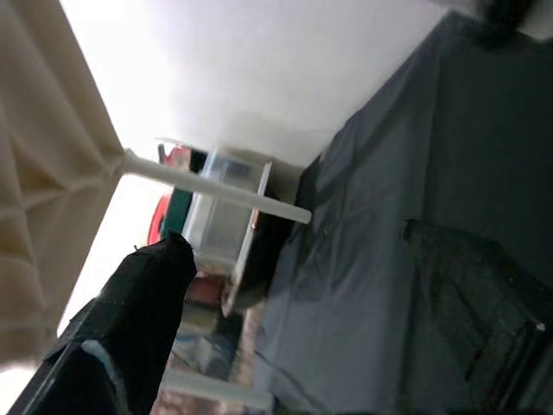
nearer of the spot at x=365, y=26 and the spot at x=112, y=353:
spot at x=112, y=353
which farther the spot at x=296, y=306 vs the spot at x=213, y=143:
spot at x=213, y=143
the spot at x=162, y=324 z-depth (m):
0.079
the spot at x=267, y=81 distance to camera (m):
0.756
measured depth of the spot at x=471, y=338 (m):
0.074
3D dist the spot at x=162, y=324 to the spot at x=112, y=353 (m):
0.017
